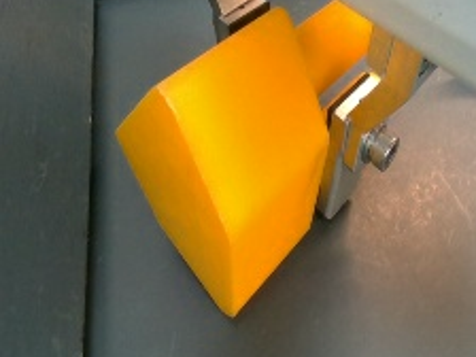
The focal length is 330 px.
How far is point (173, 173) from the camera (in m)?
0.104
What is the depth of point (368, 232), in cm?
13.8
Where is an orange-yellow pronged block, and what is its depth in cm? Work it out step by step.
Position in the image: (228, 154)
Edge pixels: (189, 66), (300, 237)
Apparent size = √((300 - 189)² + (237 - 66)²) = 204 px
Physical size ≈ 6.4 cm
Distance = focal length · physical size / apparent size = 330 · 6.4 / 204 = 10.4 cm
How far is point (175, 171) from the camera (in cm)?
10.2
